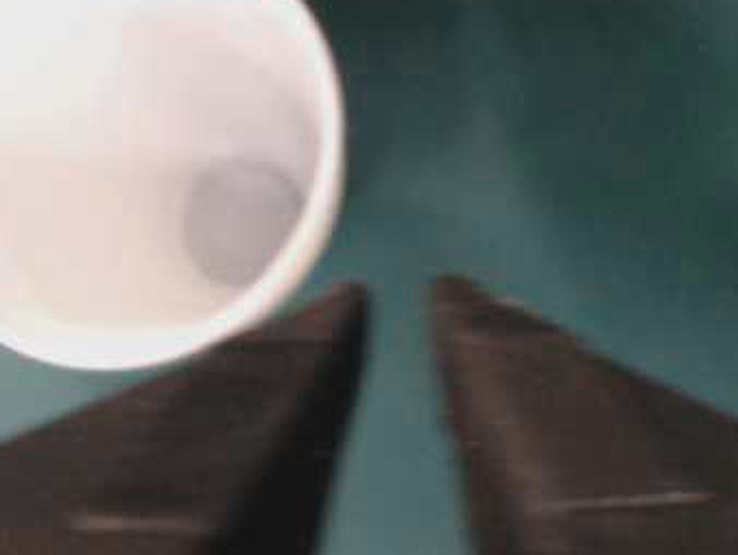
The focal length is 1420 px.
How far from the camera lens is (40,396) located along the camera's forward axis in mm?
319

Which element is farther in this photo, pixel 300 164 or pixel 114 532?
pixel 300 164

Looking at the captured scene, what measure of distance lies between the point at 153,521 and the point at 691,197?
0.745ft

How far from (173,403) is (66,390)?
0.22 m

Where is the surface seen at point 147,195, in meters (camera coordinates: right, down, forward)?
(-0.048, -0.018, 0.310)

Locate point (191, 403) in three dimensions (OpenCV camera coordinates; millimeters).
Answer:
(-14, 10, 109)

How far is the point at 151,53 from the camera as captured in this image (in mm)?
276

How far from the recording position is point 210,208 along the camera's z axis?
12.59 inches

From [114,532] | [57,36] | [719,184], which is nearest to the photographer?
[114,532]

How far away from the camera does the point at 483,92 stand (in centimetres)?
31.3

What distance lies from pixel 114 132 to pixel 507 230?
0.09m

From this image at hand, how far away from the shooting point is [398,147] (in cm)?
31.4

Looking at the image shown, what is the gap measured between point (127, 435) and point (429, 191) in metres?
0.21

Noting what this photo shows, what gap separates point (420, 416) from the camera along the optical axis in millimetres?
303

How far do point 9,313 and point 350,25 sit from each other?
116 millimetres

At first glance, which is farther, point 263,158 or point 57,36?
point 263,158

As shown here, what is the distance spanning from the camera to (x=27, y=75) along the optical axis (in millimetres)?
265

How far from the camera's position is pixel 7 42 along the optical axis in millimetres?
257

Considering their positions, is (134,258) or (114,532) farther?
(134,258)

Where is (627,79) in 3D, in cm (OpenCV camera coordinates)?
(5.6, -4.3, 30.7)

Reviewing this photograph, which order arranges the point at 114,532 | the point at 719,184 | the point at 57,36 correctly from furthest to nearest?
the point at 719,184 → the point at 57,36 → the point at 114,532

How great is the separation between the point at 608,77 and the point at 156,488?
0.755 ft

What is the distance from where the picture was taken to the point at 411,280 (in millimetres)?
308
